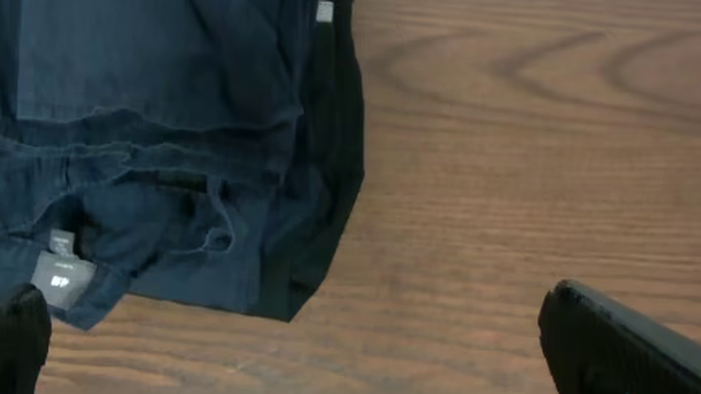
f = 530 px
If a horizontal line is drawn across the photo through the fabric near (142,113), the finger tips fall below it.
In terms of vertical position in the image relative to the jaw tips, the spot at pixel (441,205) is further up.
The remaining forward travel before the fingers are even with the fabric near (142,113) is 21.7 centimeters.
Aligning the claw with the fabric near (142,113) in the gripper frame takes 9.3 centimeters left and 6.2 centimeters down.
